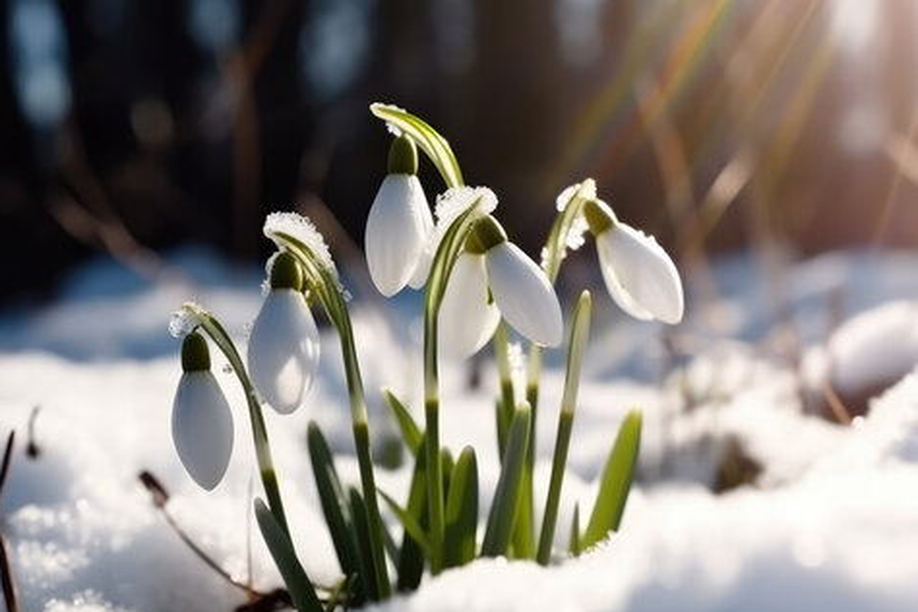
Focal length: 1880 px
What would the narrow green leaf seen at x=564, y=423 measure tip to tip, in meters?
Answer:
I make the narrow green leaf seen at x=564, y=423 about 0.045 m.
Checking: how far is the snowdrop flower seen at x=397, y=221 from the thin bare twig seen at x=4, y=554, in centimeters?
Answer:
My estimate is 8.1 cm.
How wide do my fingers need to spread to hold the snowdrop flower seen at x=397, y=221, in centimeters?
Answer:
It measures about 1.0 cm.
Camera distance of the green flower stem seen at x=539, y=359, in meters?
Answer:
Depth: 0.315 m.
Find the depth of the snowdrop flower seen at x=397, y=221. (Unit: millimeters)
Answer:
The depth is 284 mm.
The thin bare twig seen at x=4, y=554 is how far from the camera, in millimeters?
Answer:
It's about 295 mm away.
